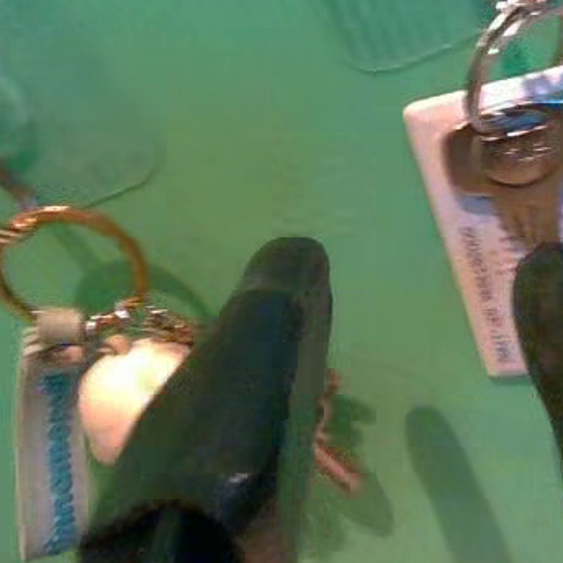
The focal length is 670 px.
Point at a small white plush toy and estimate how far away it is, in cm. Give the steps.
Pixel: (120, 383)
Opposite edges: (87, 435), (151, 340)
Apparent size = √((151 − 87)² + (435 − 340)²) = 115 px
Physical size ≈ 2.2 cm
Depth = focal length × physical size ÷ apparent size = 670 × 2.2 ÷ 115 = 12.8 cm
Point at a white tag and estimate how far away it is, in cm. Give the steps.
Pixel: (51, 444)
Opposite edges: (53, 310), (53, 553)
Apparent size = 553 − 310 = 243 px
Physical size ≈ 4.9 cm
Depth = focal length × physical size ÷ apparent size = 670 × 4.9 ÷ 243 = 13.5 cm
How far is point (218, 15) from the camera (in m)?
0.108
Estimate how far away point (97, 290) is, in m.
0.138
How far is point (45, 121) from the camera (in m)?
0.115
